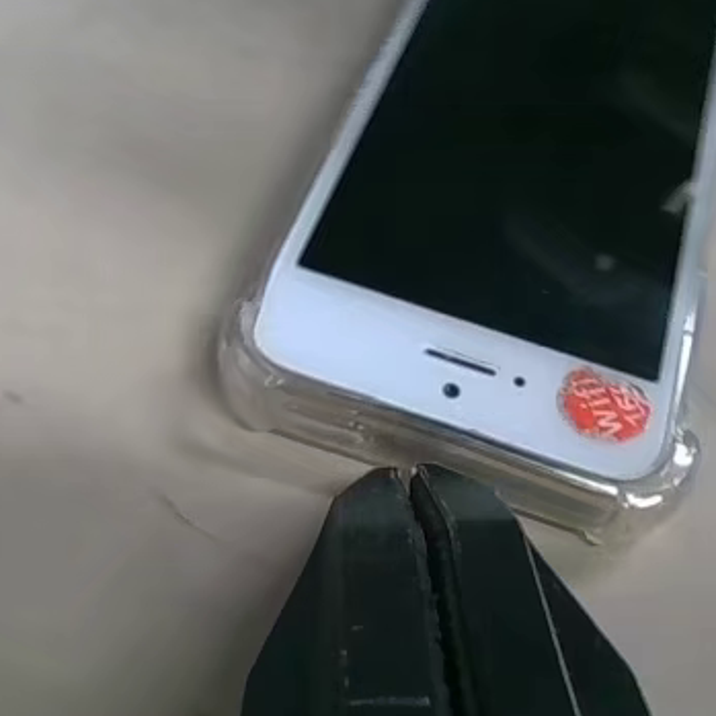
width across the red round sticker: 1.2 cm
